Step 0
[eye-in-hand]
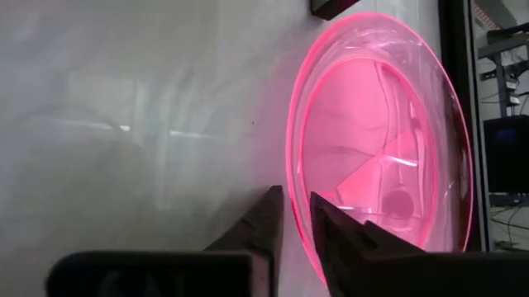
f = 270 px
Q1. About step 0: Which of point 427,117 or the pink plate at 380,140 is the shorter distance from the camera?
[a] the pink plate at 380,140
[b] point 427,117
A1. a

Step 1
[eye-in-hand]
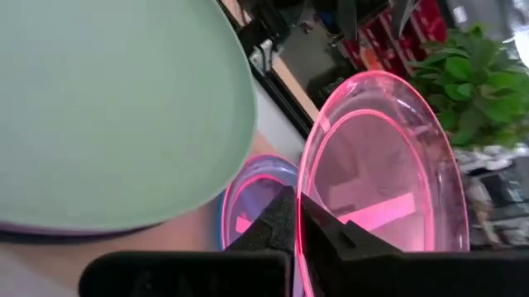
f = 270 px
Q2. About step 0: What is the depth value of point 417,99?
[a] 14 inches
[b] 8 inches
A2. b

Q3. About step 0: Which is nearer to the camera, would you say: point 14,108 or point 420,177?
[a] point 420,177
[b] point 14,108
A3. b

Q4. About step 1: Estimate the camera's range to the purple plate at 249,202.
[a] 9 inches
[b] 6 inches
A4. a

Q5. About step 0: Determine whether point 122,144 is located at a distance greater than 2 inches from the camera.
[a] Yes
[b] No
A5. a

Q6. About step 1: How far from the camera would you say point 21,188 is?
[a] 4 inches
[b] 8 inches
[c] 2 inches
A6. a

